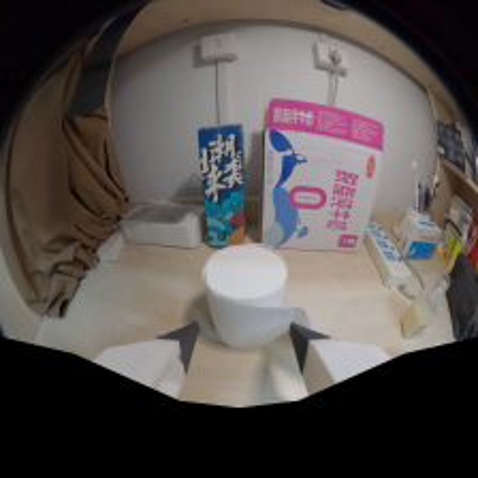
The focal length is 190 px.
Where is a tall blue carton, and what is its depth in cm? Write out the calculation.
Pixel: (222, 184)
Edges: (204, 186), (245, 184)
Size in pixels = sqrt((245 - 204)^2 + (186 - 184)^2) = 41 px
True size: about 6.9 cm
Distance = focal length * true size / size in pixels = 190 * 6.9 / 41 = 32.0 cm
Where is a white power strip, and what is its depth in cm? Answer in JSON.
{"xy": [387, 257], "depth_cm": 28.9}
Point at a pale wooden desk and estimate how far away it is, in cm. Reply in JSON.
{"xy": [129, 304], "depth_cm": 25.9}
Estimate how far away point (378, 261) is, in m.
0.302
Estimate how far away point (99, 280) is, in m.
0.298
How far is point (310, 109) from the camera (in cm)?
21.7
